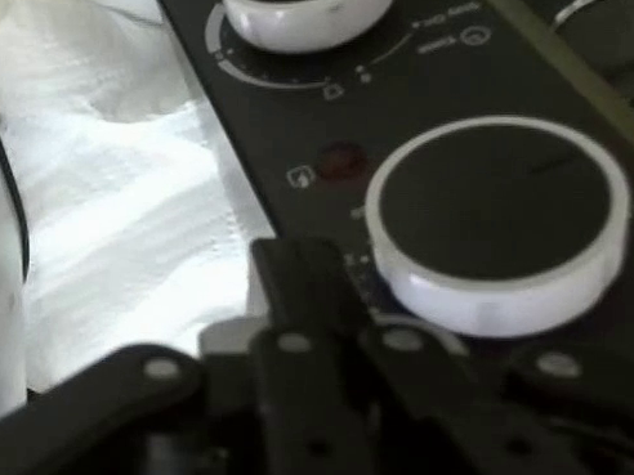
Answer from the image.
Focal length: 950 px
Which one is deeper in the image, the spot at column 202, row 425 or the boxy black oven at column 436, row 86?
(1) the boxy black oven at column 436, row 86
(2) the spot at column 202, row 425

1

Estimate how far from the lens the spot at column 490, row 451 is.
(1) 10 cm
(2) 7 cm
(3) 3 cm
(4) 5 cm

1

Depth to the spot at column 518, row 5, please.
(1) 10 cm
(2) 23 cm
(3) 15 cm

2

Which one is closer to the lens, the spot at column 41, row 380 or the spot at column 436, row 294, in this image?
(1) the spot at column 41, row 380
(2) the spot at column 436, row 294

2

